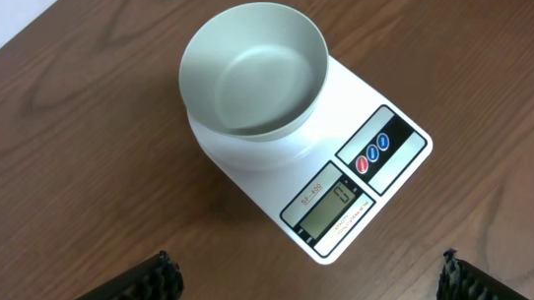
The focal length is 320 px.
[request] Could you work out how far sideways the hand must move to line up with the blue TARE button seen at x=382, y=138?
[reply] 6.4 cm to the right.
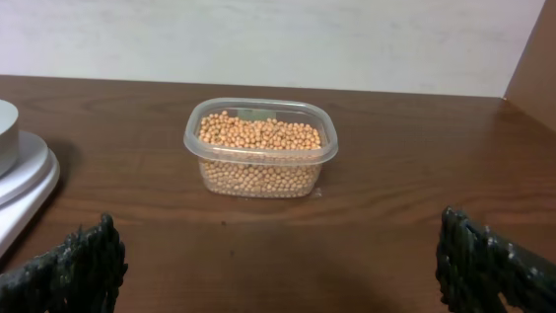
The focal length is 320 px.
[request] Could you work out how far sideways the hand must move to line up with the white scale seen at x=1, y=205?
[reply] 24.1 cm to the left.
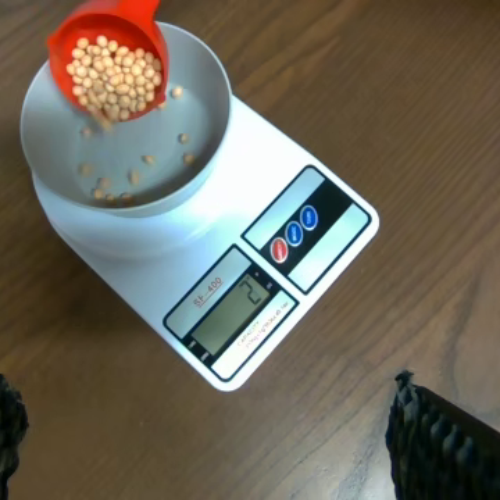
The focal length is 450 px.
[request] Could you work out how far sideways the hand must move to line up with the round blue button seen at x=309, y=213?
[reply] 6.4 cm to the right.
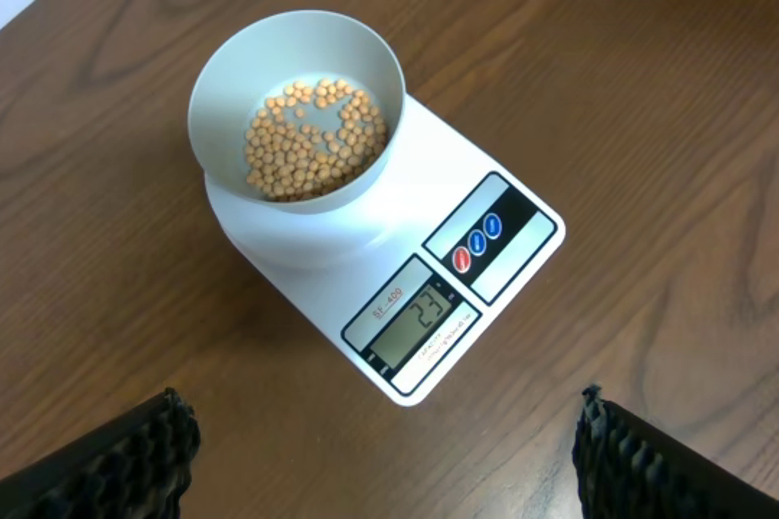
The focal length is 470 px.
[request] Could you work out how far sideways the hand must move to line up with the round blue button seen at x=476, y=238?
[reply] 5.4 cm to the right.
